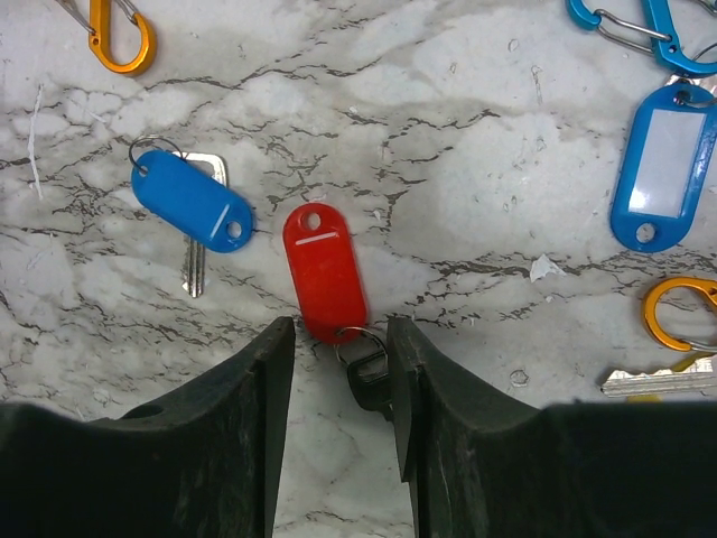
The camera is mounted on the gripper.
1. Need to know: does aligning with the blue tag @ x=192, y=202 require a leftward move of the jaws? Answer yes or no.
Yes
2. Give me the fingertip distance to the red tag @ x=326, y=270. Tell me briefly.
About 2 cm from the red tag @ x=326, y=270.
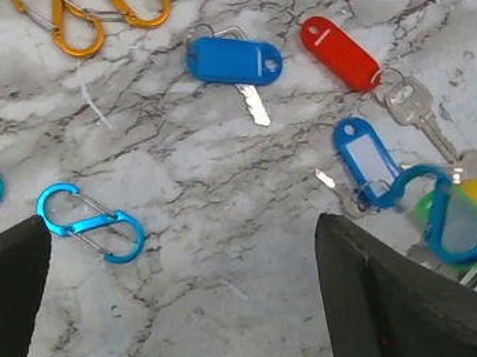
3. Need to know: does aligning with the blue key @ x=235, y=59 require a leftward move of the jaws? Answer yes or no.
No
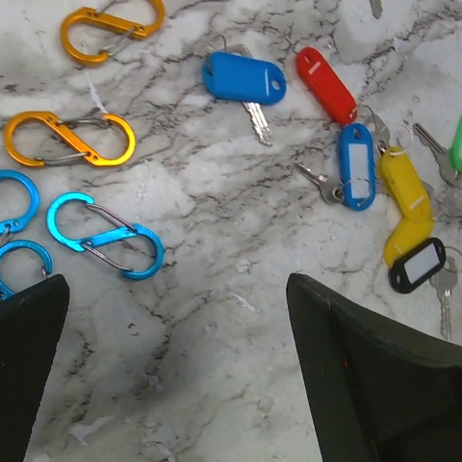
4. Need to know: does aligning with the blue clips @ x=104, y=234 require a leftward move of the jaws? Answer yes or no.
Yes
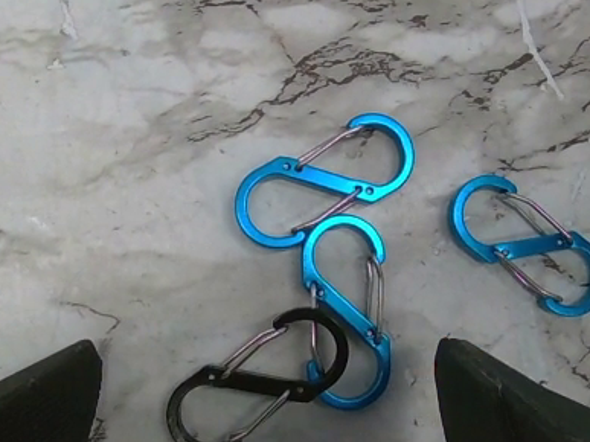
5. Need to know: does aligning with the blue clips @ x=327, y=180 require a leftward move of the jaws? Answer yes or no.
No
